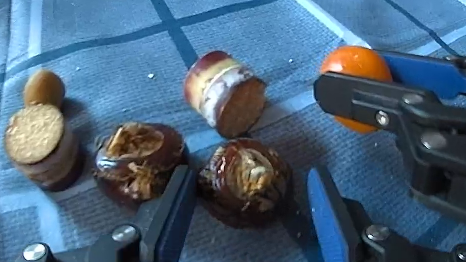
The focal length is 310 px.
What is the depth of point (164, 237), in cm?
7.8
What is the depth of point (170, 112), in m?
0.163
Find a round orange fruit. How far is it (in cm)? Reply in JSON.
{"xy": [355, 62], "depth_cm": 13.0}
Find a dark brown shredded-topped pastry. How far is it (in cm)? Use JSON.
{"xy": [245, 188], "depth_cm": 11.4}
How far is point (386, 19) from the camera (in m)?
0.250
